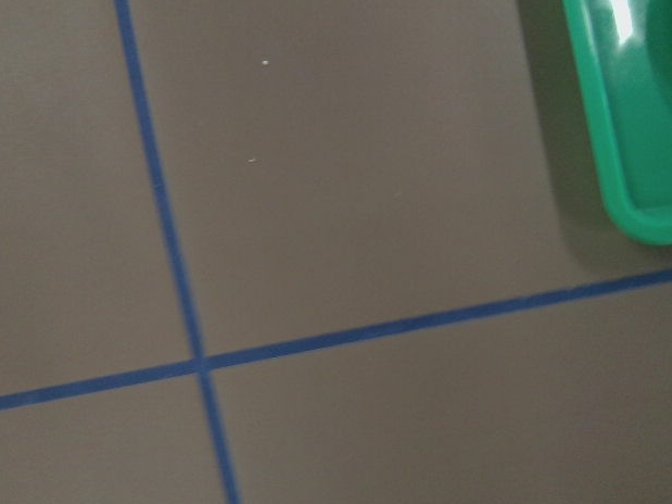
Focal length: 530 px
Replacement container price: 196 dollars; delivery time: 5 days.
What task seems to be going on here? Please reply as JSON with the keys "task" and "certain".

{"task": "unclear; no object is being handled in view", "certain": false}

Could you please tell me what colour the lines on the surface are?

The lines on the surface are blue.

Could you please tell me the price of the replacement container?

196 dollars

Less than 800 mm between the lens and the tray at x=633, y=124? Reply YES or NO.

YES

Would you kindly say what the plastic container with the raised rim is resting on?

On the brown surface

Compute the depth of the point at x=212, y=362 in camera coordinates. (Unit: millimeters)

389 mm

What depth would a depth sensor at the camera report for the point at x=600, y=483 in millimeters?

359 mm

